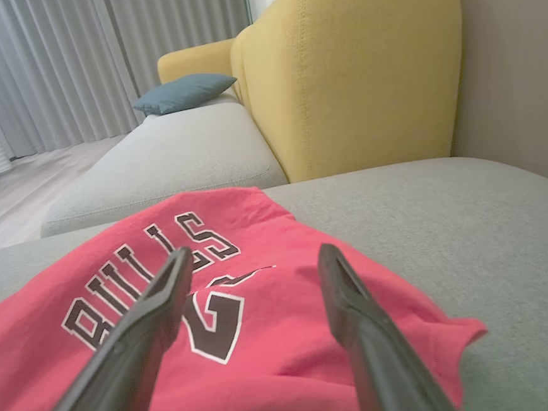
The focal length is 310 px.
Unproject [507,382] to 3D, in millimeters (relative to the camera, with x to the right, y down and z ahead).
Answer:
(133, 100, 173)

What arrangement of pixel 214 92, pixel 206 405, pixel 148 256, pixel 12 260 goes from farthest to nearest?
1. pixel 214 92
2. pixel 12 260
3. pixel 148 256
4. pixel 206 405

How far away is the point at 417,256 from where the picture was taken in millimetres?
273

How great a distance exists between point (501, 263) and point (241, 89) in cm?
166.2

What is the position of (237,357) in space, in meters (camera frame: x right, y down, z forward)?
(-0.022, 0.091, 0.178)

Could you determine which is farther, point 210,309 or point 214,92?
point 214,92

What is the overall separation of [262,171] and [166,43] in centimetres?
329.5

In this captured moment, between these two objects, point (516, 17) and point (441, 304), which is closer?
point (441, 304)

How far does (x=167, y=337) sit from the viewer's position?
79 mm

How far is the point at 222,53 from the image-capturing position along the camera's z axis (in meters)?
2.615

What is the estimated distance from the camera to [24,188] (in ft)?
7.198

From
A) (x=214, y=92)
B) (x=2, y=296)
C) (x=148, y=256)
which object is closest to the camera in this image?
(x=148, y=256)

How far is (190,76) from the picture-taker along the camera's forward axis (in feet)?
6.053

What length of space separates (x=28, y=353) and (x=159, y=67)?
9.565 feet

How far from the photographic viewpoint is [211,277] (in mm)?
263

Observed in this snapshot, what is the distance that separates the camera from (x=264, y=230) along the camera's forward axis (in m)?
0.306

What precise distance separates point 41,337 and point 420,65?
0.622m

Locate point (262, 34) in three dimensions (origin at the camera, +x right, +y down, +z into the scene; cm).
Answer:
(-3.1, -41.6, 78.9)

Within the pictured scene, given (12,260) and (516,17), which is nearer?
(12,260)

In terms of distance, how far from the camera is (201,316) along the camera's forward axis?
204 mm

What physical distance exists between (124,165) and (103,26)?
3237 millimetres

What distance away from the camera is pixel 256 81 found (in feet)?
3.445

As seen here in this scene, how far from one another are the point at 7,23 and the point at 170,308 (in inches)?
169.46
